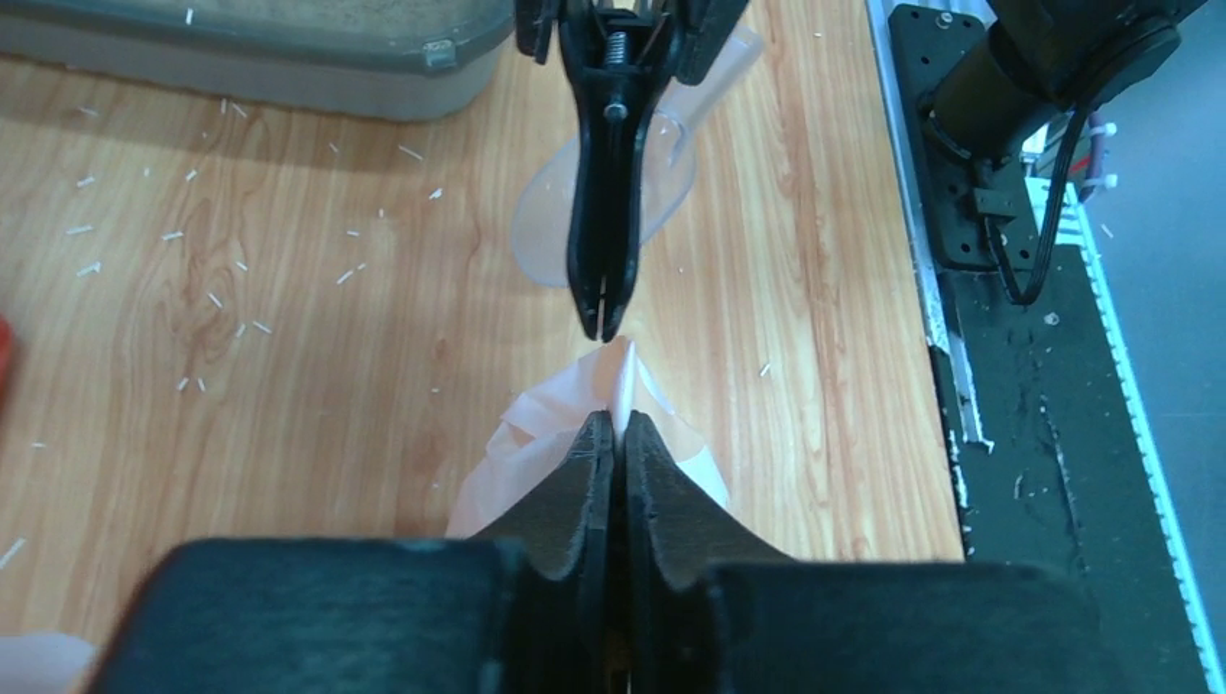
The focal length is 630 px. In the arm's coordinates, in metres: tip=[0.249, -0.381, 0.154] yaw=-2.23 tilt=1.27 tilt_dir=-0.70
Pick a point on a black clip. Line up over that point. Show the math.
Black clip: at (652, 44)
Going straight down, the gripper lands at: (618, 426)
Offset right in the image ≈ -0.002 m
Offset up in the image ≈ 0.055 m
Image right, in the arm's axes = (cos(yaw), sin(yaw)) = (cos(-2.23), sin(-2.23)) = (-0.612, -0.790)
Image up, in the arm's axes = (-sin(yaw), cos(yaw)) = (0.790, -0.612)
Move = offset right · image right + offset up · image up = -0.002 · (-0.612, -0.790) + 0.055 · (0.790, -0.612) = (0.045, -0.032) m
New position = tip + move = (0.249, -0.381) + (0.045, -0.032) = (0.294, -0.413) m
Length of the move = √(0.045² + (-0.032)²) = 0.055 m
Lined up before moving (within 0.02 m)? 0.055 ≥ 0.02, so no
